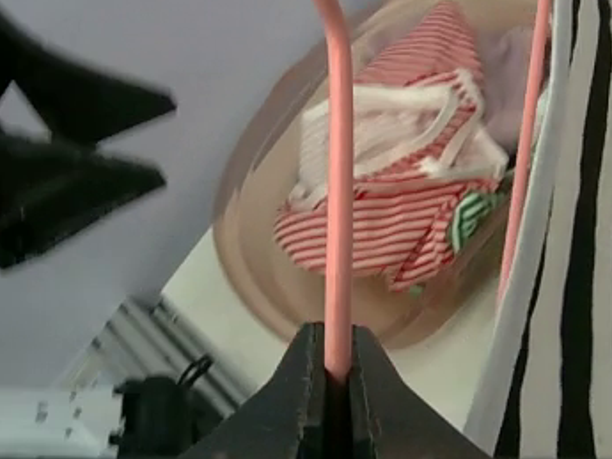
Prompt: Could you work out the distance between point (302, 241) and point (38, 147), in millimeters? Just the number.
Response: 369

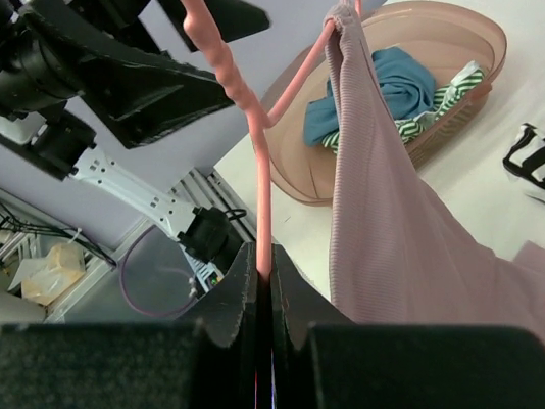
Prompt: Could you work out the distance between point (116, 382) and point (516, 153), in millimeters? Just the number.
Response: 643

